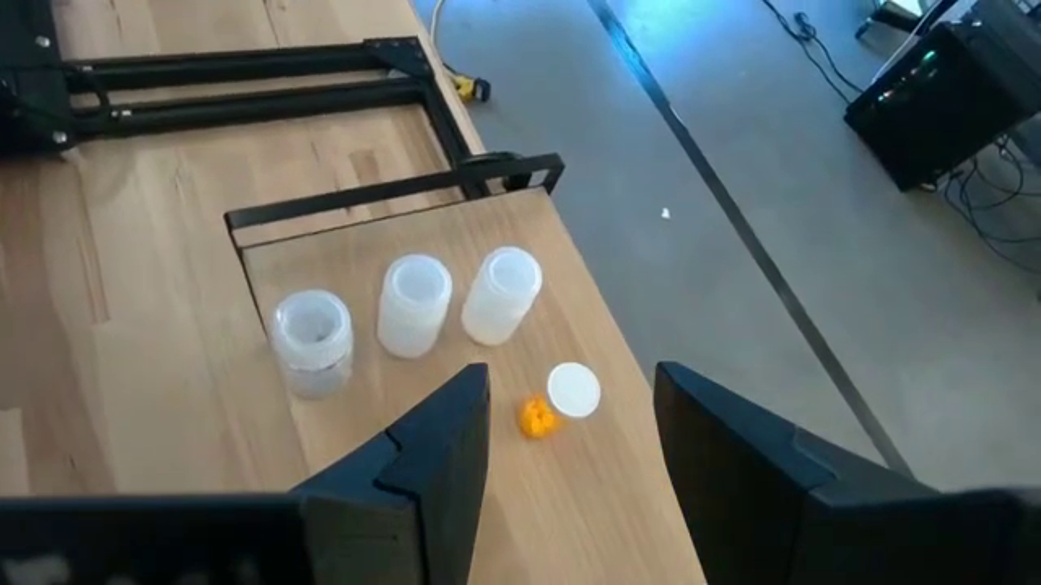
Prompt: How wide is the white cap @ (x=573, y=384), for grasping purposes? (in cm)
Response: 2.4 cm

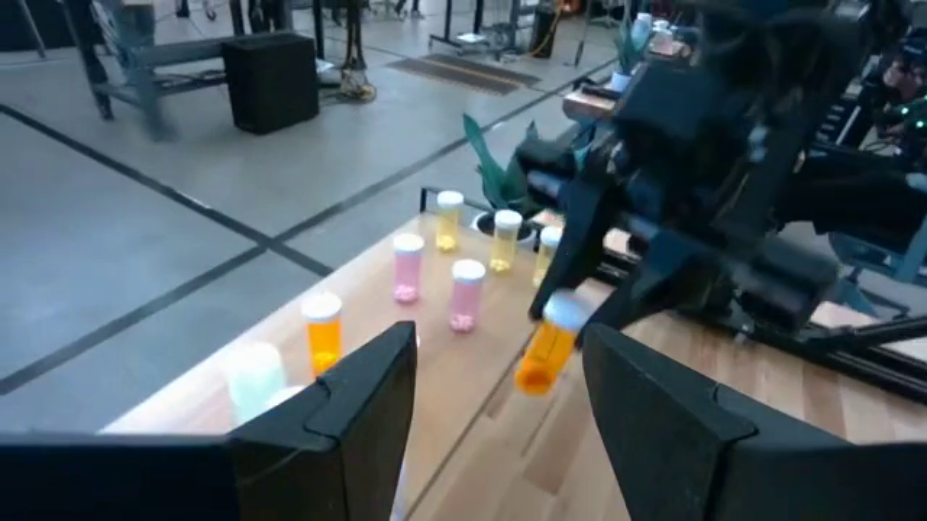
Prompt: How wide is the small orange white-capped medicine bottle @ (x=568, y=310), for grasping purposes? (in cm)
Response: 2.1 cm

